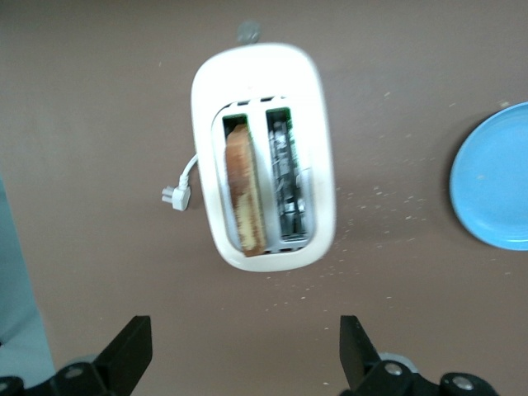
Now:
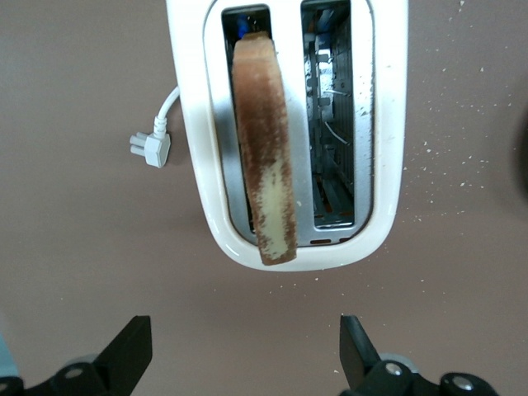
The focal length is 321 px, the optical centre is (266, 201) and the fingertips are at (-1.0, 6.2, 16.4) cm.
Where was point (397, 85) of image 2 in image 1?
[321, 152]
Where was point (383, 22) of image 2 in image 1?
[307, 121]
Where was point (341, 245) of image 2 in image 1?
[299, 251]
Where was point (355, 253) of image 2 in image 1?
[310, 256]
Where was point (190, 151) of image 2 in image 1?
[203, 194]
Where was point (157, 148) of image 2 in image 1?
[181, 197]
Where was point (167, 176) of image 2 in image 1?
[188, 218]
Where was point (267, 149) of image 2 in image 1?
[239, 188]
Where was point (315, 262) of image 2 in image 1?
[283, 263]
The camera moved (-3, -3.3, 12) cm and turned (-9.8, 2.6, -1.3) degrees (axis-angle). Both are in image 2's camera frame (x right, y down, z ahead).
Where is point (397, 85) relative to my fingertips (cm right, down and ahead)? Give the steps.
Same point in image 1: (321, 152)
Lens distortion: small
With the camera's turn undone = (321, 152) rotated by (9.8, -2.6, 1.3) degrees = (310, 95)
Shift in x = 310 - 397 = -87 px
Pixels from centre = 310 - 266 = 44 px
Depth = (focal length * move right - pixels from centre * move ahead) / shift = (321 * (-3) - 44 * 12) / (-87) = (-963 - 528) / (-87) = -1491 / (-87) = 17.1 cm
Right of the camera = (x - centre x) * depth / focal length = (397 - 266) * 17.1 / 321 = 7.0 cm
Down from the camera = (y - centre y) * depth / focal length = (85 - 201) * 17.1 / 321 = -6.2 cm
From the fingertips = (right, down, depth) - fingertips = (7.0, -6.2, 17.1) - (-1.0, 6.2, 16.4) = (8.0, -12.4, 0.7) cm
Would closing now pinch that exact spot? no
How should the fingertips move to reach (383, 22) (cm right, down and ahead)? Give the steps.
Same point in image 1: (307, 121)
Lens distortion: small
With the camera's turn undone = (307, 121) rotated by (9.8, -2.6, 1.3) degrees = (297, 61)
Shift in x = 297 - 383 = -86 px
Pixels from centre = 297 - 266 = 31 px
Depth = (focal length * move right - pixels from centre * move ahead) / shift = (321 * (-3) - 31 * 12) / (-86) = (-963 - 372) / (-86) = -1335 / (-86) = 15.5 cm
Right of the camera = (x - centre x) * depth / focal length = (383 - 266) * 15.5 / 321 = 5.6 cm
Down from the camera = (y - centre y) * depth / focal length = (22 - 201) * 15.5 / 321 = -8.6 cm
From the fingertips = (right, down, depth) - fingertips = (5.6, -8.6, 15.5) - (-1.0, 6.2, 16.4) = (6.6, -14.8, -0.9) cm
Would closing now pinch that exact spot? no
